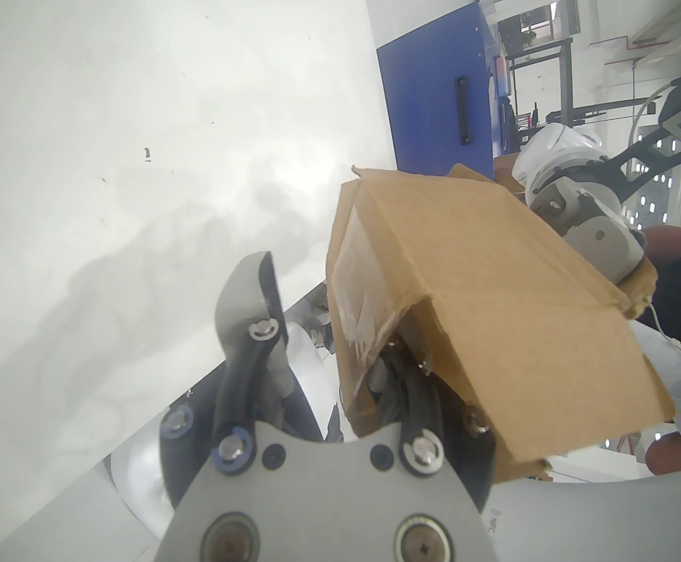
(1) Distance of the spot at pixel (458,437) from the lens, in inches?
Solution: Estimated at 2.7 inches.
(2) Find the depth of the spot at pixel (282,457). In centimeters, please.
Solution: Around 6.0 centimeters.
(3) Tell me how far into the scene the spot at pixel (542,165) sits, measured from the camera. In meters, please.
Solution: About 0.253 meters from the camera.
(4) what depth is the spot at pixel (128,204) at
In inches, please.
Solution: It's 8.0 inches away.
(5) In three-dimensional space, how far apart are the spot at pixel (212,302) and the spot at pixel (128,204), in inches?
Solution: Roughly 4.5 inches in a straight line.
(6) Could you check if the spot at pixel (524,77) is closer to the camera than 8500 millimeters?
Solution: Yes.
